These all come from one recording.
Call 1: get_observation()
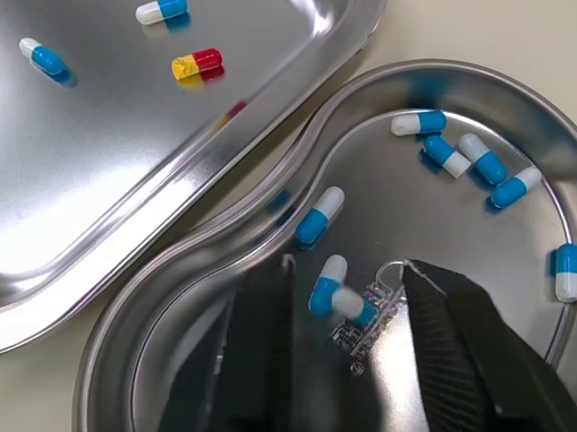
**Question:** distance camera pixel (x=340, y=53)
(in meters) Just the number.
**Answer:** 0.162

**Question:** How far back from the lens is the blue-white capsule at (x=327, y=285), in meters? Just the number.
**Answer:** 0.141

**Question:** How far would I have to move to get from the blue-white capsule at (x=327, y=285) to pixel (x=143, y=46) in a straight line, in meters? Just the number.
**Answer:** 0.127

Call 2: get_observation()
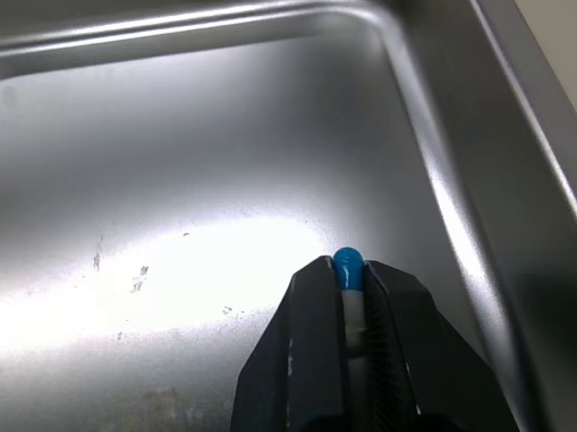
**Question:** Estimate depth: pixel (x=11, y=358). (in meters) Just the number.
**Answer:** 0.106

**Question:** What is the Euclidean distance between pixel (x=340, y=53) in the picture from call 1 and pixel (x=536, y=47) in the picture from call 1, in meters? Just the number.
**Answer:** 0.094

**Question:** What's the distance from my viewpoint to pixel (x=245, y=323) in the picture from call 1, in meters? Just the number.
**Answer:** 0.073

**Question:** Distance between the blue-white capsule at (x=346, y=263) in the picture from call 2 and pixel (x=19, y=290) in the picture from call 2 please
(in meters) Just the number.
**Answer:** 0.083

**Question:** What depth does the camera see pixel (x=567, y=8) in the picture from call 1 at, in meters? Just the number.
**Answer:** 0.196

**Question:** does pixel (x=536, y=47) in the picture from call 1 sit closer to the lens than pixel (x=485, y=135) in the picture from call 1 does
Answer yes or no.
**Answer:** No

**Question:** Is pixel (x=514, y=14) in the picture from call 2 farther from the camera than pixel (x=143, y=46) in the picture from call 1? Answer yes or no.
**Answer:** No

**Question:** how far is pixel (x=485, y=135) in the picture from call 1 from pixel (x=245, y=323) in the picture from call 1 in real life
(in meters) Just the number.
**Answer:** 0.131

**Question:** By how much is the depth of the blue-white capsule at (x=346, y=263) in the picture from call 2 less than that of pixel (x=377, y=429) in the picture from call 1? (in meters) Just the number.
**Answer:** 0.032

